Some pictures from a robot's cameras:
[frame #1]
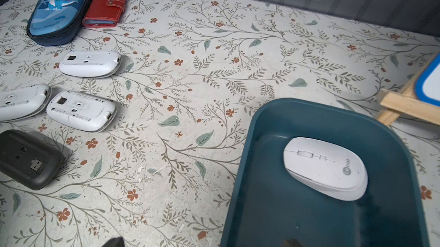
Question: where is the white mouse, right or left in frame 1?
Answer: Right.

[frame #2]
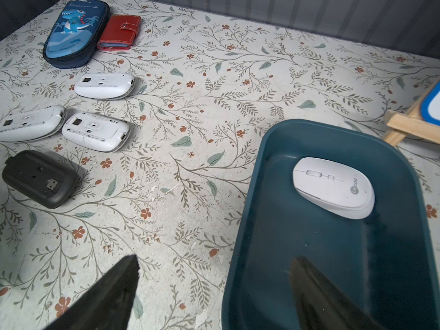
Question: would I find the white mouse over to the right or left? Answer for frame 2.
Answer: Right.

